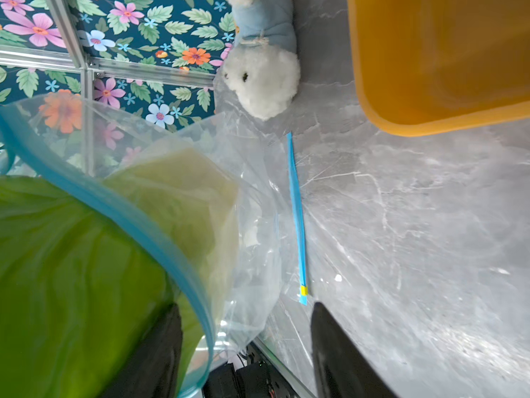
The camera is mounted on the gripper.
For the TCP to reach the yellow tray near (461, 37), what translation is needed in the TCP frame in cm?
17.9 centimetres right, 9.7 centimetres up and 16.0 centimetres forward, gripper frame.
How far must I push the gripper forward so the fingertips line up with the white teddy bear in cm?
31.7 centimetres along the approach axis.
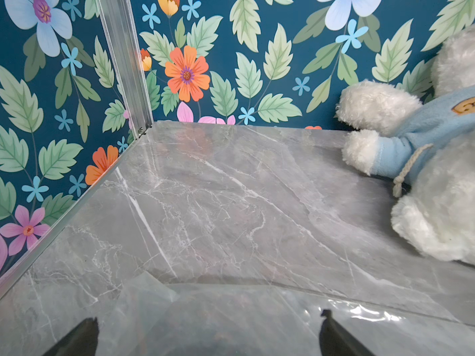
For the TCP to reach the white fluffy toy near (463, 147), what translation is needed in the TCP frame in cm?
21.1 centimetres right, 4.2 centimetres up and 12.5 centimetres forward, gripper frame.
